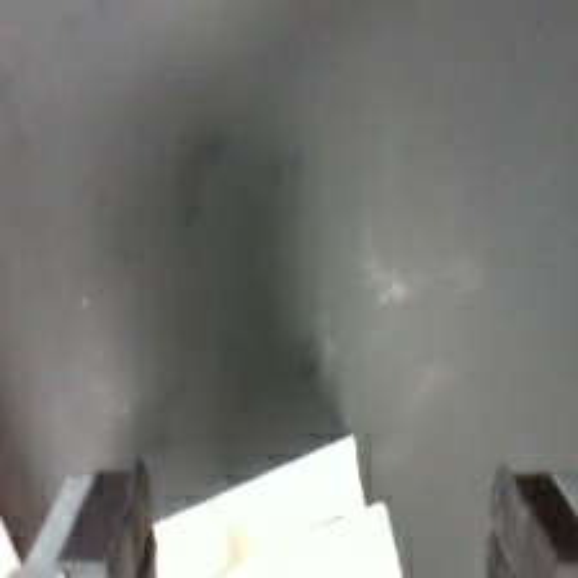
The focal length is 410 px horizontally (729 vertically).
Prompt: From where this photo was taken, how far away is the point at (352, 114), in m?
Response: 0.132 m

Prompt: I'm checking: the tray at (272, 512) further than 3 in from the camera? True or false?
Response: true

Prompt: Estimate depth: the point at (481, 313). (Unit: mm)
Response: 158 mm

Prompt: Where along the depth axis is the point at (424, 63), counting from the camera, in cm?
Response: 13.0 cm

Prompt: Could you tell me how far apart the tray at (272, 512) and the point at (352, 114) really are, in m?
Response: 0.096 m

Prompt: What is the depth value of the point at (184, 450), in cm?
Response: 15.9 cm

